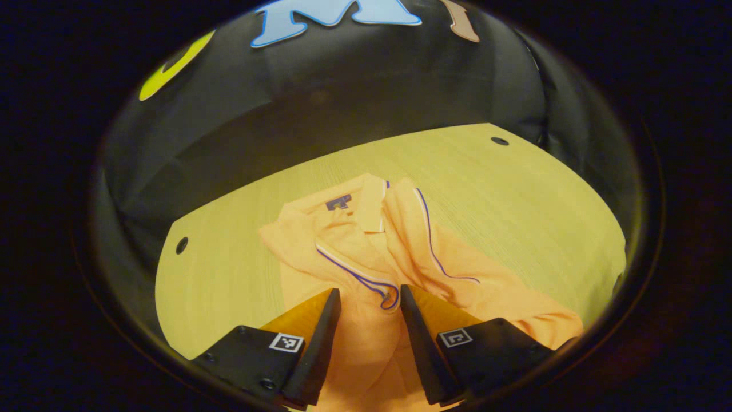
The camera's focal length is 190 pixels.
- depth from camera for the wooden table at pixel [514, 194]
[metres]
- 0.245 m
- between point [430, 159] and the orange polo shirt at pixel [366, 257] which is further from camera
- point [430, 159]
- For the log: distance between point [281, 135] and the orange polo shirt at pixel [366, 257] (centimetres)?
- 35.3 cm
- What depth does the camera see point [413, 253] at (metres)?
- 0.175 m
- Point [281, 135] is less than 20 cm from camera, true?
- no
